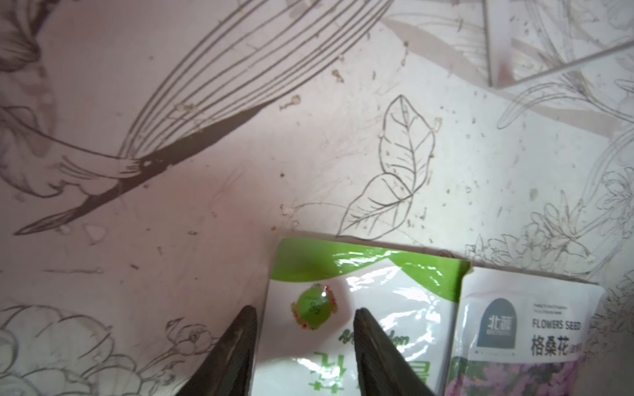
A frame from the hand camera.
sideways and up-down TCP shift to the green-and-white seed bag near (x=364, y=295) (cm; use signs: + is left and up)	[-2.6, +0.3]
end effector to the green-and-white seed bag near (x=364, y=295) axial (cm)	0.9
